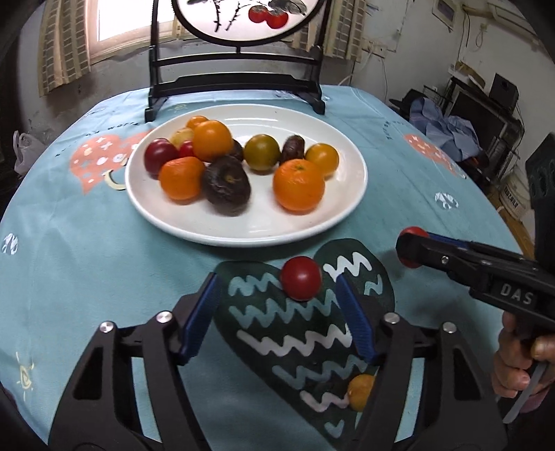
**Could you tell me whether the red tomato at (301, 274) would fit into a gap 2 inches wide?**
yes

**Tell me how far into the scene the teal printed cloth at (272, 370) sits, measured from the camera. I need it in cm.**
The teal printed cloth at (272, 370) sits about 10.9 centimeters away.

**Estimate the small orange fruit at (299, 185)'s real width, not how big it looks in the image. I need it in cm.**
Roughly 4.4 centimeters.

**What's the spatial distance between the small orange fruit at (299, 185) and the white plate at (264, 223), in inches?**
Straight line: 1.7 inches.

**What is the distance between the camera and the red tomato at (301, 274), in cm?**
Close to 13.5 centimeters.

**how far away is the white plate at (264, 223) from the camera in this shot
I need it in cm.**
It's 17.8 centimeters away.

